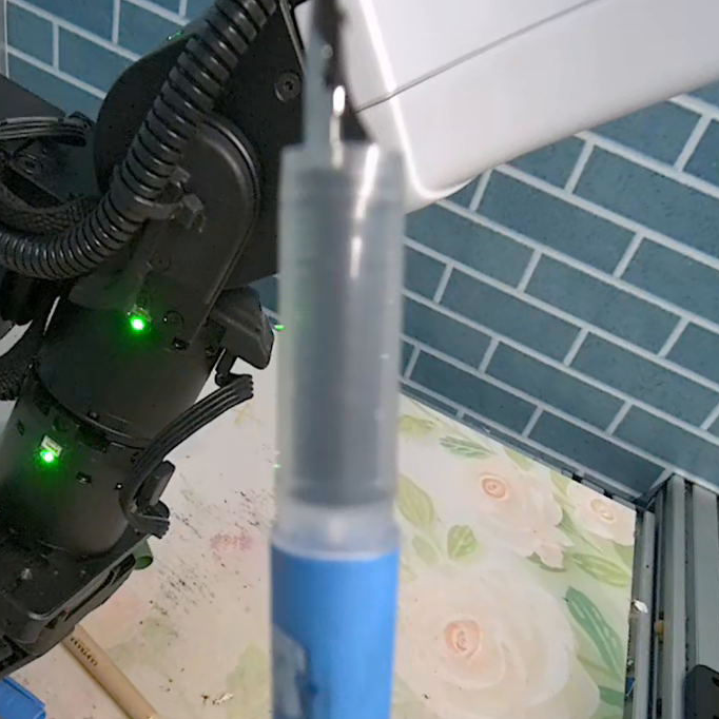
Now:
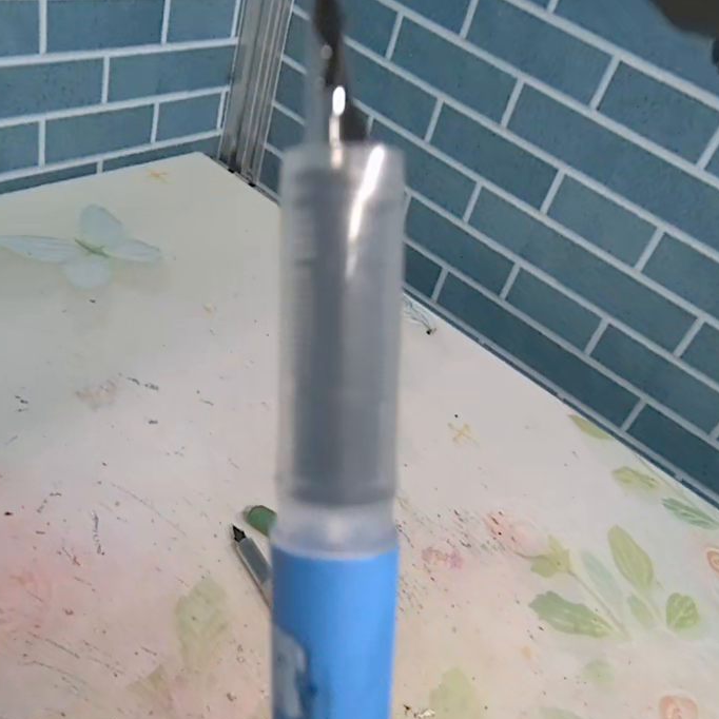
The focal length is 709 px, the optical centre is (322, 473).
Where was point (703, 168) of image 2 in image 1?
hidden
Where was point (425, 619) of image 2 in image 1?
[218, 606]
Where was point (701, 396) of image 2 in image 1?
[464, 336]
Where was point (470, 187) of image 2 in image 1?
hidden
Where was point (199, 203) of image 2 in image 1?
out of view
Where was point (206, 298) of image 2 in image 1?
out of view
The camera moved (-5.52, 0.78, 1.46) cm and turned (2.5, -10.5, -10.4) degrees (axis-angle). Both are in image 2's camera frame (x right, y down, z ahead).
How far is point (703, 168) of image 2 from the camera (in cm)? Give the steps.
Same point in image 1: hidden, so can't triangulate
Depth by eye: about 51.5 cm
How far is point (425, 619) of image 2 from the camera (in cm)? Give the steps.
Same point in image 1: (218, 606)
Lens distortion: small, but non-square pixels can throw off triangulation
Depth by eye: about 39.1 cm
